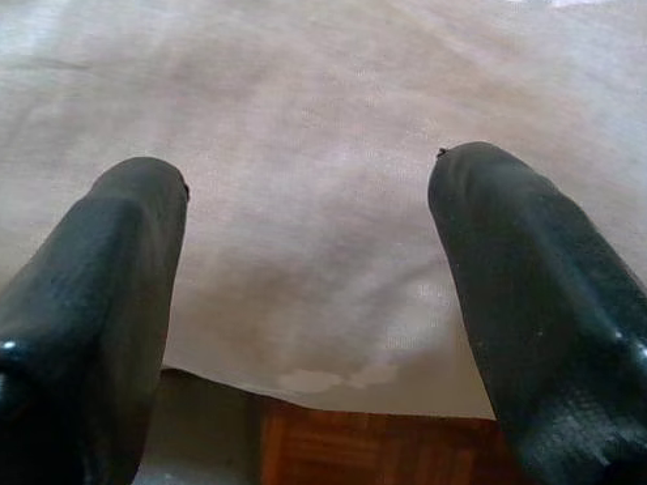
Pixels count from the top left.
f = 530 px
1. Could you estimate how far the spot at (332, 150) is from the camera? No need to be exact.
5 in
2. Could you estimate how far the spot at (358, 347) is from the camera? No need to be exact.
6 in
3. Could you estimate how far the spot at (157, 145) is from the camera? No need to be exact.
5 in
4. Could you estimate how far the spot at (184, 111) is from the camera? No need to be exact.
5 in
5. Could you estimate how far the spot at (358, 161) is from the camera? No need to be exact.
5 in
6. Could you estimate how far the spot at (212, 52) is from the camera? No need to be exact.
5 in
